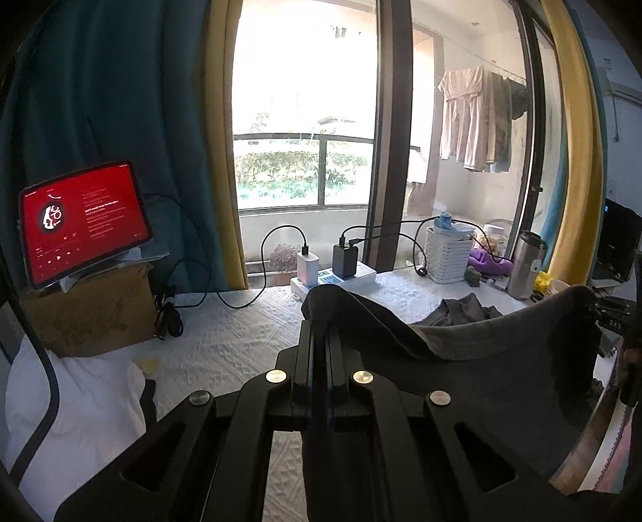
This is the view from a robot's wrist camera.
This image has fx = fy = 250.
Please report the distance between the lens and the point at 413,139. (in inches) 84.1in
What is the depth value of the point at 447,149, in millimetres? 1497mm
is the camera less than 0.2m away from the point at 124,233 nope
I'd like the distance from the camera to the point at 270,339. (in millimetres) 383mm
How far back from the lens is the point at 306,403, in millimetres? 71mm
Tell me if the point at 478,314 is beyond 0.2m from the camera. yep
